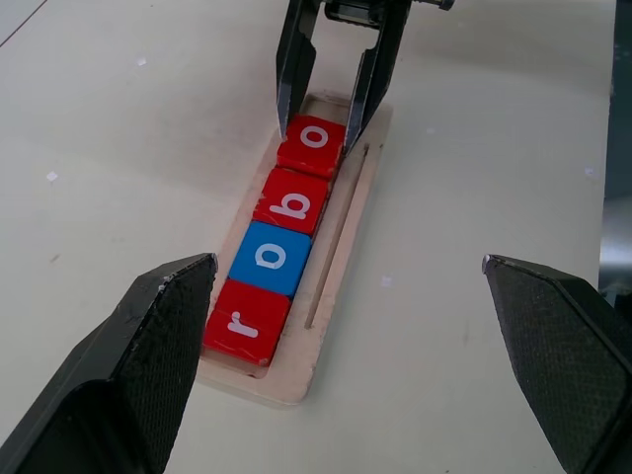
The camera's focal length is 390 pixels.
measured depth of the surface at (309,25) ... 8 in.
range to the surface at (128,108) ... 9 in.
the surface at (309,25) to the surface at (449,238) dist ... 5 in.
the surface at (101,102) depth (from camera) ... 9 in.
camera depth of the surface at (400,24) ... 7 in.
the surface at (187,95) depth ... 9 in.
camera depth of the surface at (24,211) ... 8 in.
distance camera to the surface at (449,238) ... 8 in.
